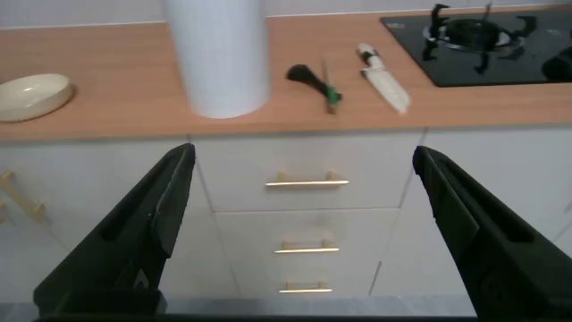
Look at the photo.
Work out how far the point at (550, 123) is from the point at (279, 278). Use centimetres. 70.6
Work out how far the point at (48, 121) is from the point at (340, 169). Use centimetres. 49.3
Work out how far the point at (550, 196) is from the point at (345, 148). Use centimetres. 44.7
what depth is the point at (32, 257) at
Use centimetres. 77.3
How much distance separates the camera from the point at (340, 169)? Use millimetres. 528
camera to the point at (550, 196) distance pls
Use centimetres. 57.7
